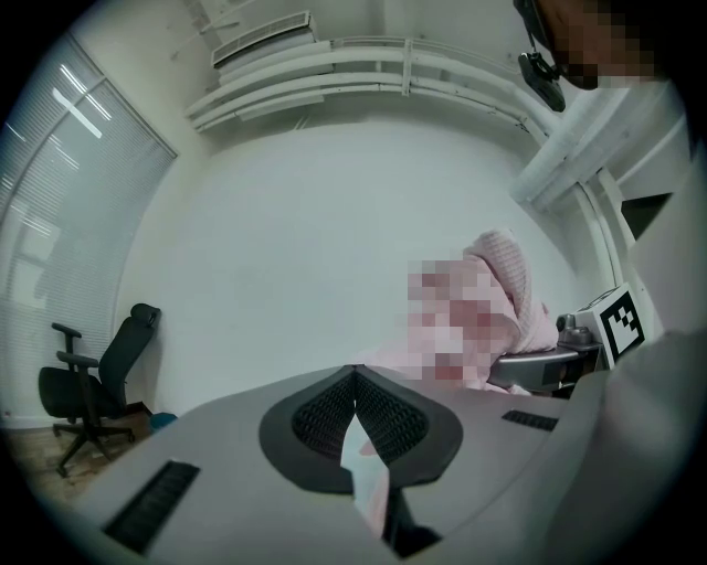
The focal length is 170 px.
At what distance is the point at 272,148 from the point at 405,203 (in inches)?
45.60

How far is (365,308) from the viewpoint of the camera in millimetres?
691

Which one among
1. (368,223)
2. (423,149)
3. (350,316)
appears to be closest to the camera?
(350,316)

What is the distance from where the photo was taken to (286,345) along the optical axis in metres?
0.68

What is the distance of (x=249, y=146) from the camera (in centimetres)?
109.4

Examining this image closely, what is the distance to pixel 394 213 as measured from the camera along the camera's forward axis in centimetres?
78.4

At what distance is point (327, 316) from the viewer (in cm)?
69.7

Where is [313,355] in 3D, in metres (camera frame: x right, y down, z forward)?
(-0.173, 0.305, 0.664)

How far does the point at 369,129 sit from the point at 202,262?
148.9cm

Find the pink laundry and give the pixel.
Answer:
(512, 288)

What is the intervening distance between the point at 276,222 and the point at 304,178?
0.34 meters

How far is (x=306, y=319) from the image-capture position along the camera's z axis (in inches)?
27.63

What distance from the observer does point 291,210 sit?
2.774 ft

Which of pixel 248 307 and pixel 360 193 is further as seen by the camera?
pixel 360 193

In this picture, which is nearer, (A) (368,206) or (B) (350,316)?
(B) (350,316)

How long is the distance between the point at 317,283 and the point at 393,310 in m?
0.35

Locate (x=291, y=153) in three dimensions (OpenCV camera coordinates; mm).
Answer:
(-454, -941, 981)

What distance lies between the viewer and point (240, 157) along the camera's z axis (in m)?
1.06
